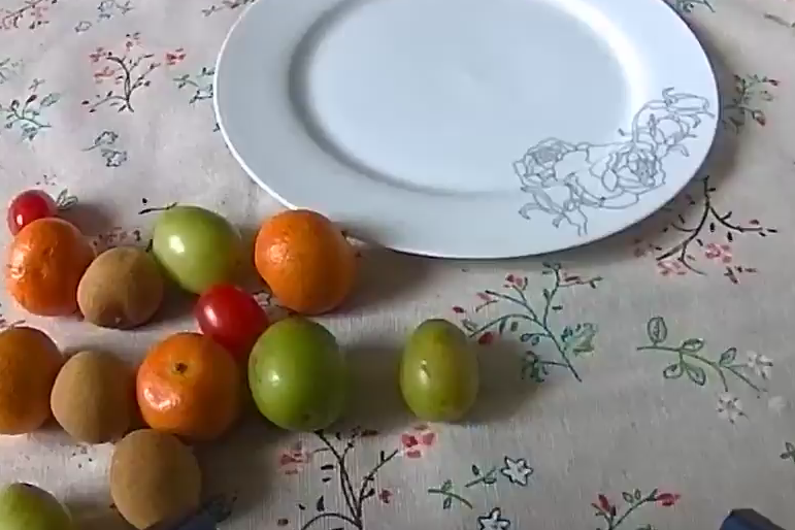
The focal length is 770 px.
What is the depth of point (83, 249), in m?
0.234
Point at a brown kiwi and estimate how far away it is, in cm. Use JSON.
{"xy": [118, 295], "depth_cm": 22.5}
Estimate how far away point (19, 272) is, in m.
0.223
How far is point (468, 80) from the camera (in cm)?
30.2
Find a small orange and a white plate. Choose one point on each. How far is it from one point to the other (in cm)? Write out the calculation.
Small orange: at (301, 258), depth: about 22.5 cm
White plate: at (467, 95), depth: about 29.8 cm
Difference in the image plane: about 8.8 cm
Depth difference = 29.8 - 22.5 = 7.3 cm
Distance = sqrt(difference in the image plane^2 + depth difference^2) = sqrt(8.8^2 + 7.3^2) = 11.4 cm
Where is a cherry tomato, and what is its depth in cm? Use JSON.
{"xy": [227, 313], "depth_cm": 22.4}
